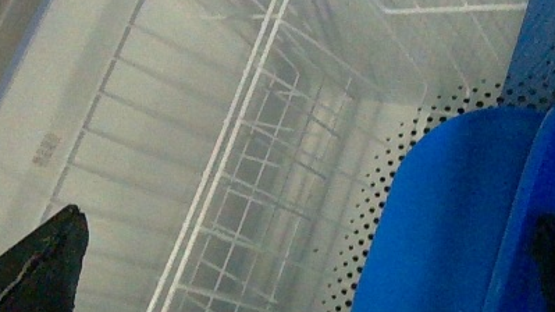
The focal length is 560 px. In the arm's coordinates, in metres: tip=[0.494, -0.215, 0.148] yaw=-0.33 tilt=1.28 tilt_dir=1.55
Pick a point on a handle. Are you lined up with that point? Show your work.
Handle: pixel (438, 273)
Where the gripper would land if it went straight down: (392, 271)
Error right in the image ≈ 0.011 m
Error up in the image ≈ -0.004 m
Image right, in the arm's axes = (cos(yaw), sin(yaw)) = (cos(-0.33), sin(-0.33)) = (0.946, -0.324)
Image up, in the arm's axes = (-sin(yaw), cos(yaw)) = (0.324, 0.946)
Move = error right × image right + error up × image up = 0.011 × (0.946, -0.324) + (-0.004) × (0.324, 0.946) = (0.009, -0.007) m
New position = tip + move = (0.494, -0.215) + (0.009, -0.007) = (0.503, -0.222) m
Distance to move = √(0.009² + (-0.007)²) = 0.011 m
Lined up (within 0.02 m)? 0.011 < 0.02, so yes
